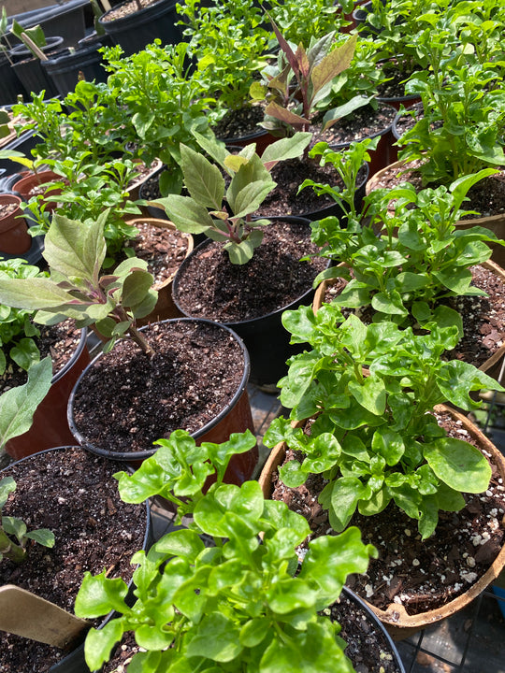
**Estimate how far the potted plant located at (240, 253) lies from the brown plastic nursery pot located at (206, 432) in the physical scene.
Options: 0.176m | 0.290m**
0.176m

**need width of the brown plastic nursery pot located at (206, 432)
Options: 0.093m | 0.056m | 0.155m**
0.155m

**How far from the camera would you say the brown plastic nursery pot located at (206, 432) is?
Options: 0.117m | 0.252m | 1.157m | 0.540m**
0.540m

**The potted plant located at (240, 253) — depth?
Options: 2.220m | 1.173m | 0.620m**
0.620m

